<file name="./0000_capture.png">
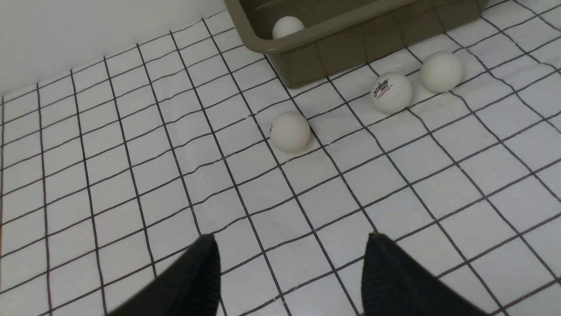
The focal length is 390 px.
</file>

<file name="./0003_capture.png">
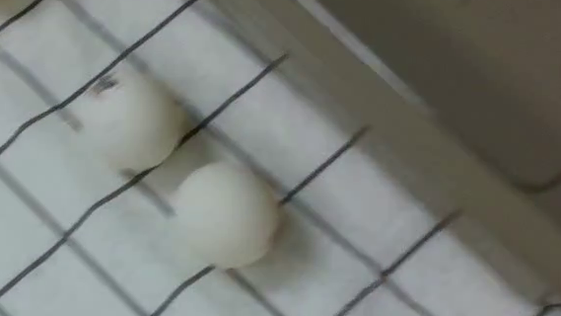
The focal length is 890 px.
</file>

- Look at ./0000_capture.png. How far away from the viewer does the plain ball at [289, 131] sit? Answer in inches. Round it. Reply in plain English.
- Along the camera's viewing axis, the plain ball at [289, 131] is 15 in out.
